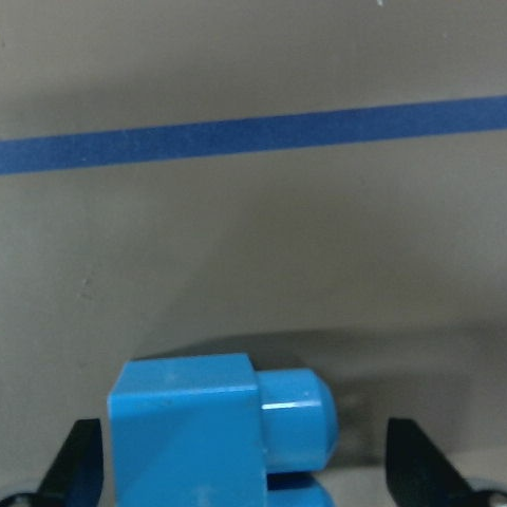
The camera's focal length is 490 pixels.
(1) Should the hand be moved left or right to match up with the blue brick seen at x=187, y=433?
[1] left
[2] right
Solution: [1]
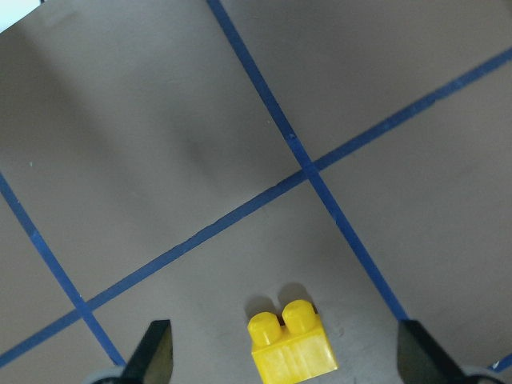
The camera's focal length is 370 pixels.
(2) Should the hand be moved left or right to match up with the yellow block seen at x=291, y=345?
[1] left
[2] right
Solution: [2]
